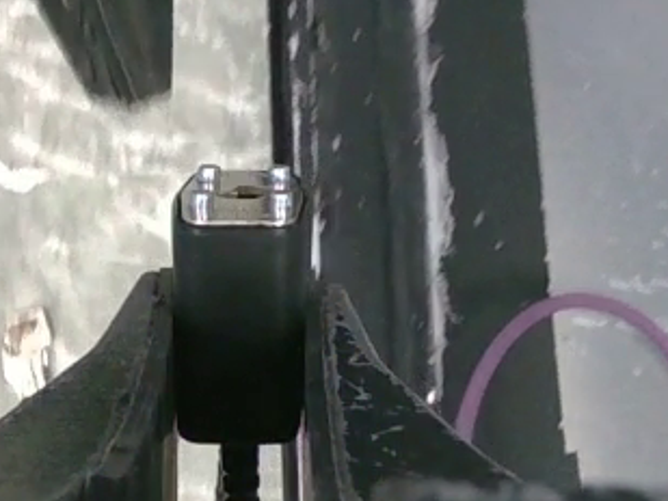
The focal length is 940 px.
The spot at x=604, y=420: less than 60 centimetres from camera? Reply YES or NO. YES.
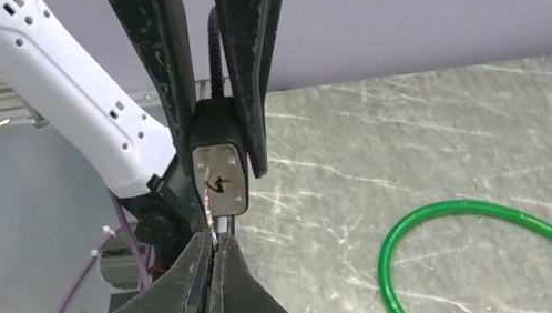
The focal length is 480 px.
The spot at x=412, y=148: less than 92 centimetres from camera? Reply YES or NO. YES.
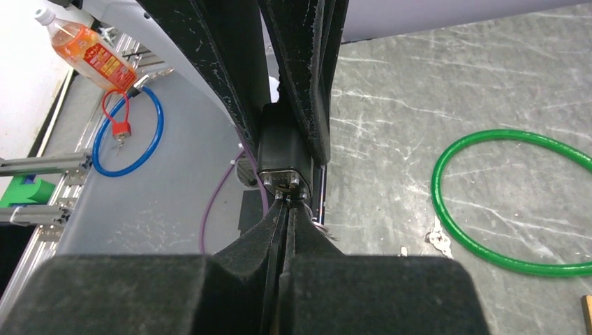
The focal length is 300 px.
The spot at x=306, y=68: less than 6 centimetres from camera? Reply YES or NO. NO.
